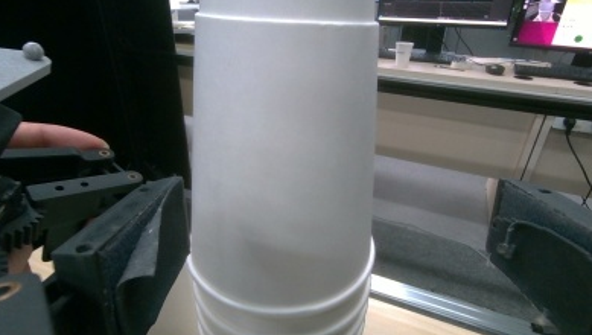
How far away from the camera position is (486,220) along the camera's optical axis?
5.630ft

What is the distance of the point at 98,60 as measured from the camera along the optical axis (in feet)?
4.321

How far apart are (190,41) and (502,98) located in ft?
4.544

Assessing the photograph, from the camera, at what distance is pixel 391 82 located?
974mm

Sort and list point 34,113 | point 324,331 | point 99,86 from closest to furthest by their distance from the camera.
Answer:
point 324,331 → point 34,113 → point 99,86

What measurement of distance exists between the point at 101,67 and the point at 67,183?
1410mm

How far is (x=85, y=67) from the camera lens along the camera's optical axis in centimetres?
130.6

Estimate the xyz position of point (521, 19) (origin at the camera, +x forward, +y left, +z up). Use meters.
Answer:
(1.451, -1.017, 0.670)

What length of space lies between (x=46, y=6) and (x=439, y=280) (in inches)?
70.23

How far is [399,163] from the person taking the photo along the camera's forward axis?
224.7 centimetres

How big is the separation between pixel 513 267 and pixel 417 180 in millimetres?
2106

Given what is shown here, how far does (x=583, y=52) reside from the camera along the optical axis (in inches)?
54.64

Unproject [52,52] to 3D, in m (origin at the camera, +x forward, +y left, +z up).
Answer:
(1.221, 0.889, 0.421)

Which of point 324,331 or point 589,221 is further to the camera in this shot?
point 324,331

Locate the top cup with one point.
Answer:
(283,159)

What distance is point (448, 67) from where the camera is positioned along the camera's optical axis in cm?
142.3

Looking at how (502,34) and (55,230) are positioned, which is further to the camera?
(502,34)

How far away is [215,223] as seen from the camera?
12.5 cm
